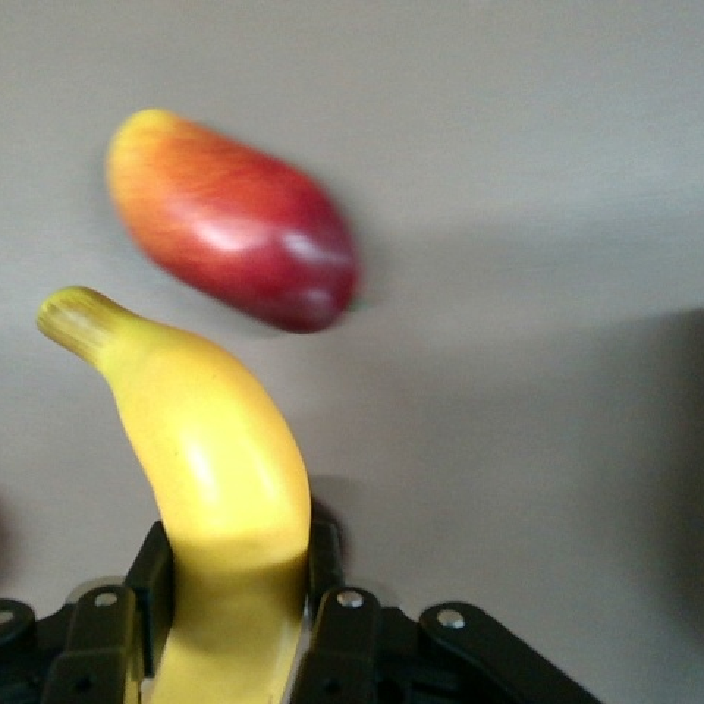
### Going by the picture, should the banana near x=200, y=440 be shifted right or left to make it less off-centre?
right

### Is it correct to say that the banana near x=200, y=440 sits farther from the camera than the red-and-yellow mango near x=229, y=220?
no

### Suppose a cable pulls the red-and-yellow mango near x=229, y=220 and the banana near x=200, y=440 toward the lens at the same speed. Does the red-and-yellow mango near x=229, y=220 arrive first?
no

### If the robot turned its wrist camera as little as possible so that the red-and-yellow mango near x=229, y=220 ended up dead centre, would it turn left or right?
left

